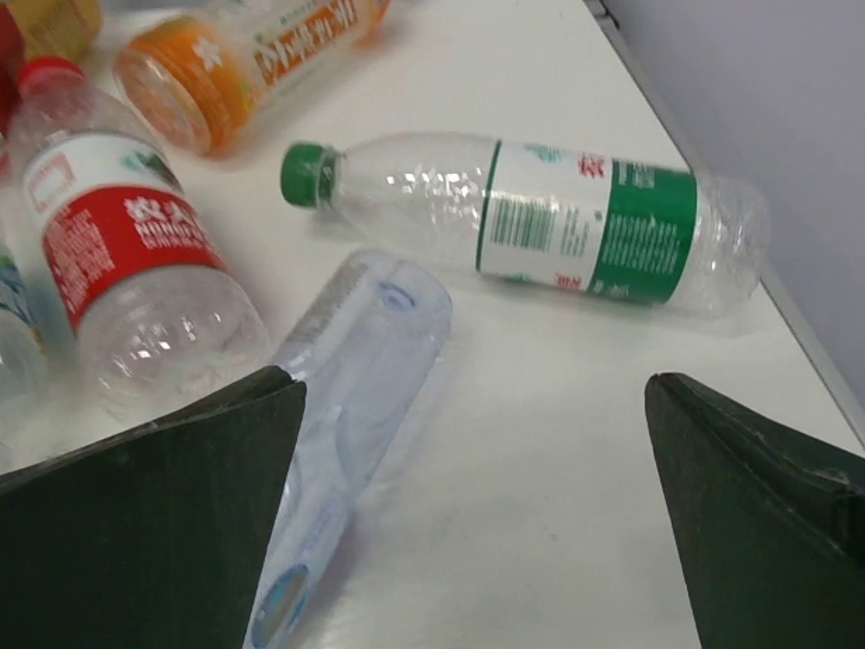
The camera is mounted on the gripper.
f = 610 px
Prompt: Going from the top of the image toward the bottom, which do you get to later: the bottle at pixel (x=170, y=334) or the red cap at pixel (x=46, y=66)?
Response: the bottle

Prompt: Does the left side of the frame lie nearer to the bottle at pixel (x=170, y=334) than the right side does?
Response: yes

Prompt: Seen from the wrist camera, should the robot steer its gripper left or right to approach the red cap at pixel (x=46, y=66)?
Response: left

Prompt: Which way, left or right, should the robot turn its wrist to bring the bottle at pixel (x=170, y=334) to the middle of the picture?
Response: left

